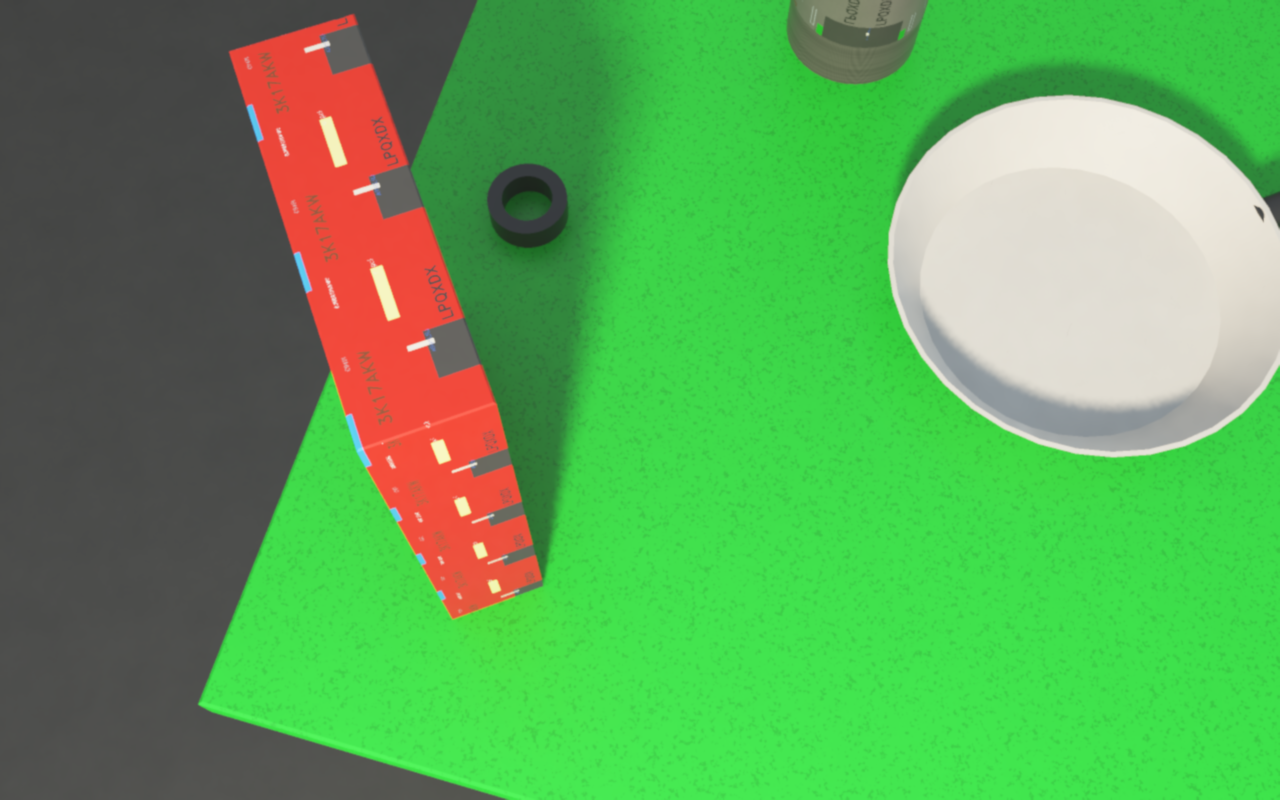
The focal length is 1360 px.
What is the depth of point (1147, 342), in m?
0.835
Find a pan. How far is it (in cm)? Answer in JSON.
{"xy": [1089, 275], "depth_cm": 85.2}
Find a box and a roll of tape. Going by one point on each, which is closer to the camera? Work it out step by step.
Box: at (388, 312), depth ≈ 52.9 cm
Roll of tape: at (521, 183), depth ≈ 86.7 cm
Compare the depths: 52.9 < 86.7
Closer: box
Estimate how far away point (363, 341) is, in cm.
52.4
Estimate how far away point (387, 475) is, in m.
0.540
